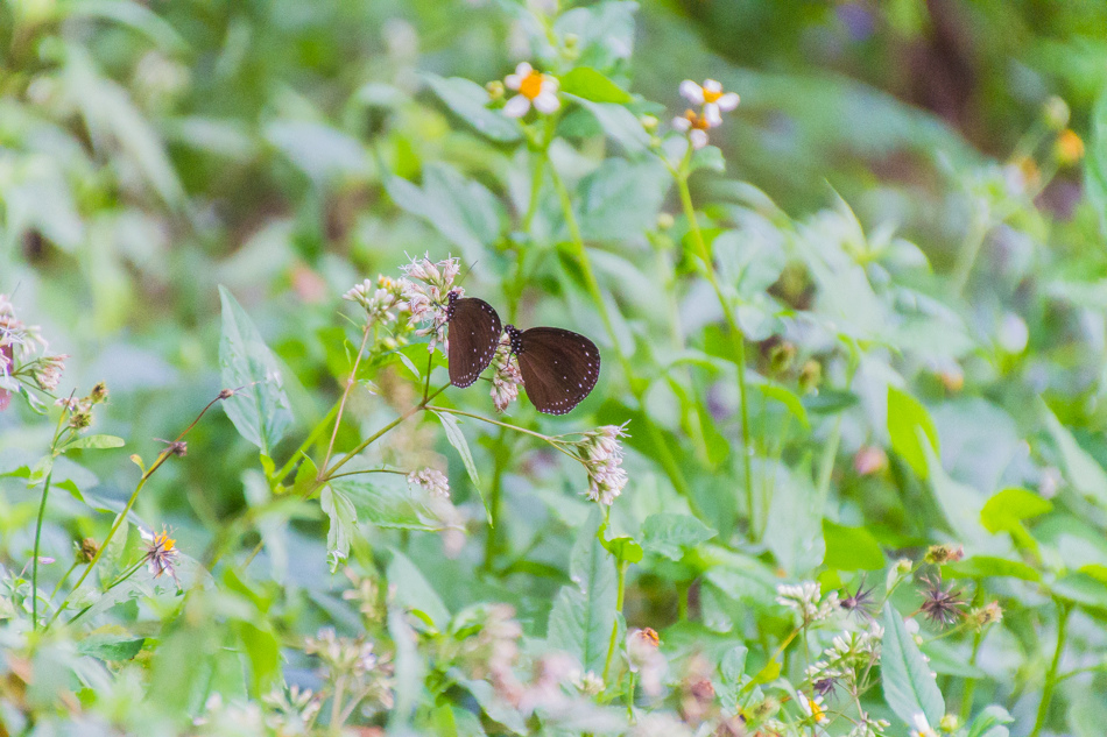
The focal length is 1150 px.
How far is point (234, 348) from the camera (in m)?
0.58
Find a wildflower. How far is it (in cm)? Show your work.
Position in the image: (429, 295)
Opposite edges: (428, 349), (429, 256)
Apparent size = √((429 - 428)² + (349 - 256)²) = 93 px
Actual size ≈ 4.5 cm
Depth = focal length · actual size / apparent size = 1150 · 4.5 / 93 = 55.6 cm
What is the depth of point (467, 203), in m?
0.78
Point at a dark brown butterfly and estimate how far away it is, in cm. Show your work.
Position in the image: (471, 338)
Opposite edges: (467, 385), (472, 297)
Apparent size = √((472 - 467)² + (385 - 297)²) = 88 px
Actual size ≈ 4.2 cm
Depth = focal length · actual size / apparent size = 1150 · 4.2 / 88 = 54.9 cm
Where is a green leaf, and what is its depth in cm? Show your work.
Position in the image: (251, 378)
Opposite edges: (224, 286), (272, 454)
Apparent size = √((272 - 224)² + (454 - 286)²) = 175 px
Actual size ≈ 8.8 cm
Depth = focal length · actual size / apparent size = 1150 · 8.8 / 175 = 57.8 cm
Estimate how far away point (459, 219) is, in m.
0.77
